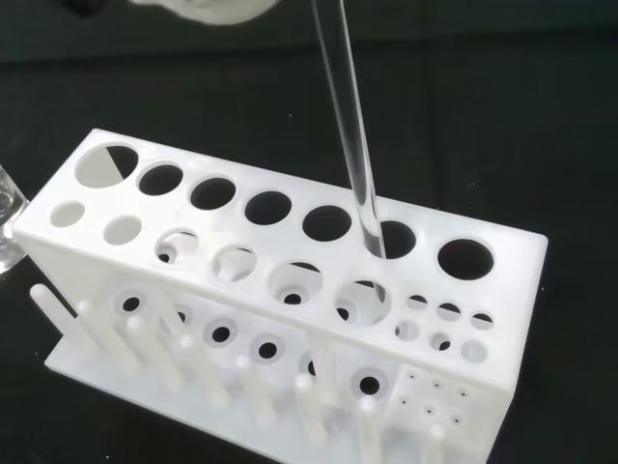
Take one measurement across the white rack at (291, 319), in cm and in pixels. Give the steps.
Physical size ≈ 13.3 cm
Edge pixels: (233, 442), (296, 176)
Size in the image = √((296 - 233)² + (442 - 176)²) = 273 px
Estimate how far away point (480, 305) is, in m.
0.223
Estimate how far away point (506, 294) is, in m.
0.224
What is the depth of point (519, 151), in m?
0.387
